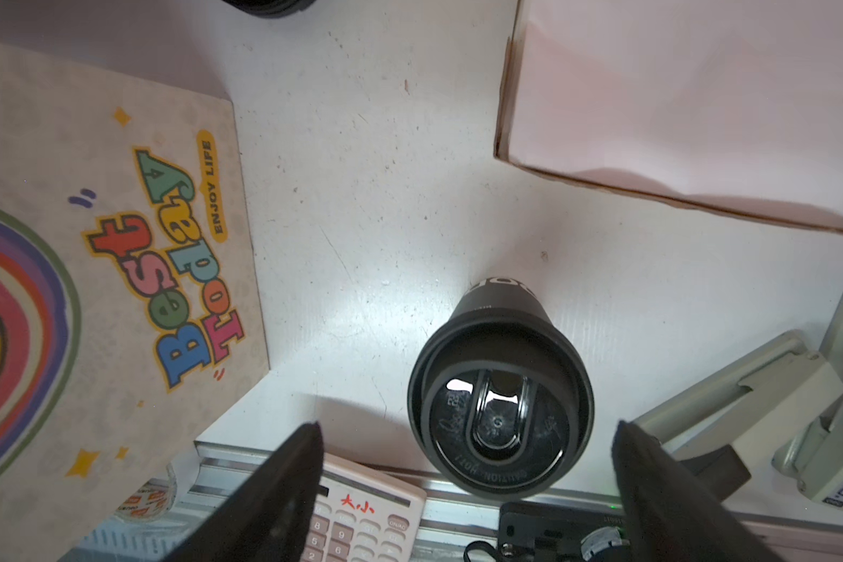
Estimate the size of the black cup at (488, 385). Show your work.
Real span ≈ 8.4 cm
Opposite edges: (443, 325), (558, 478)
Span in pixels = √((558 − 443)² + (478 − 325)²) = 191 px
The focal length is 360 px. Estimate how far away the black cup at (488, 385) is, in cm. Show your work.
Distance from the camera = focal length × real span / span in pixels = 360 × 8.4 / 191 = 15.8 cm
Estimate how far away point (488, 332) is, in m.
0.167
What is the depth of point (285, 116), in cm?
27.2
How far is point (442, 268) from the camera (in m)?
0.279
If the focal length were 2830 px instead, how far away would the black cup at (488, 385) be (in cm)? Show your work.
Distance from the camera = focal length × real span / span in pixels = 2830 × 8.4 / 191 = 124.5 cm
